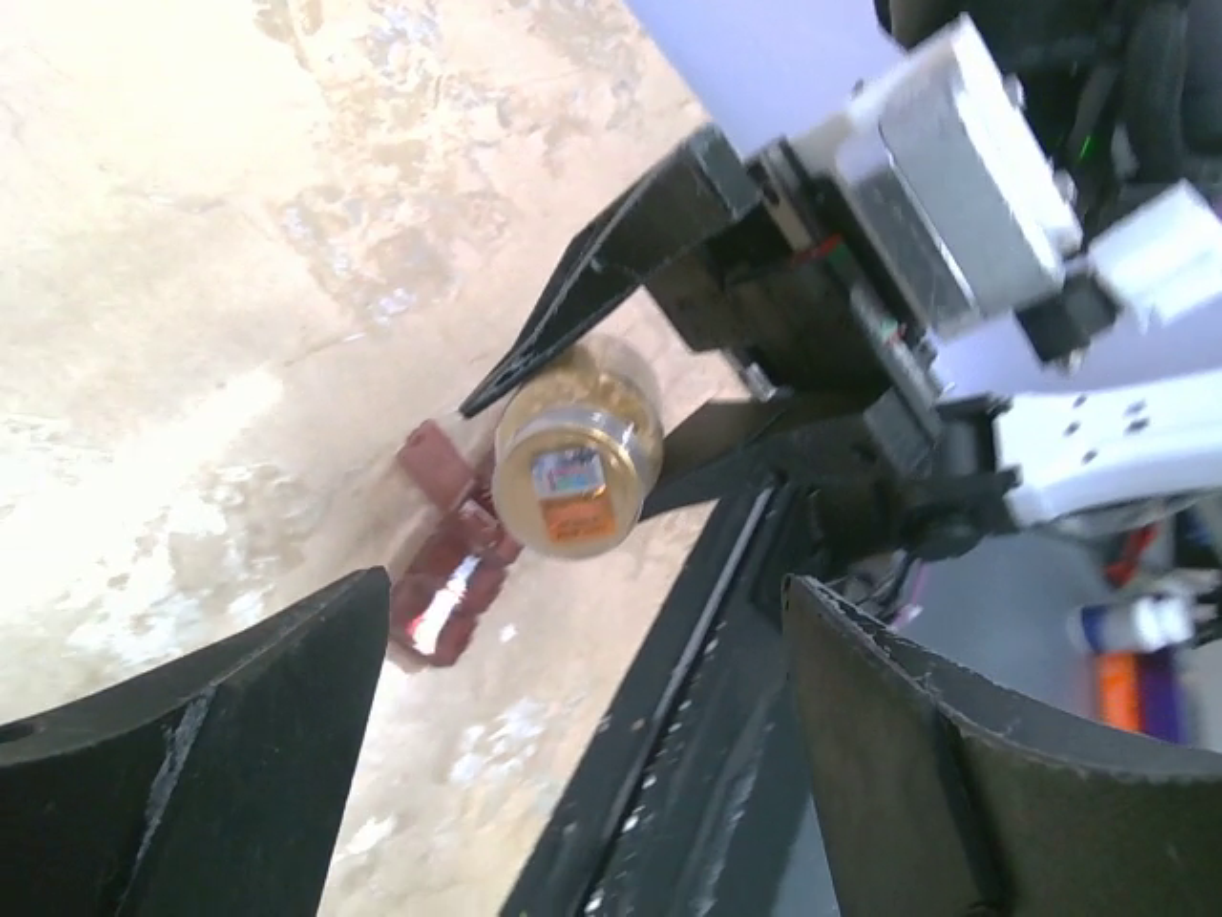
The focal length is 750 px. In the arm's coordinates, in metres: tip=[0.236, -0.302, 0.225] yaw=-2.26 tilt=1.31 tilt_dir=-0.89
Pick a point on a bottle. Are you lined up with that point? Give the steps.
Bottle: pixel (577, 446)
Spot straight below the gripper: (282, 684)
Offset right in the image ≈ 0.014 m
Offset up in the image ≈ 0.043 m
Image right, in the arm's axes = (cos(yaw), sin(yaw)) = (cos(-2.26), sin(-2.26)) = (-0.636, -0.772)
Image up, in the arm's axes = (-sin(yaw), cos(yaw)) = (0.772, -0.636)
Move = offset right · image right + offset up · image up = 0.014 · (-0.636, -0.772) + 0.043 · (0.772, -0.636) = (0.024, -0.038) m
Target = tip + move = (0.236, -0.302) + (0.024, -0.038) = (0.260, -0.340) m
Distance to move = √(0.024² + (-0.038)²) = 0.045 m
Lined up (within 0.02 m)? 0.045 ≥ 0.02, so no
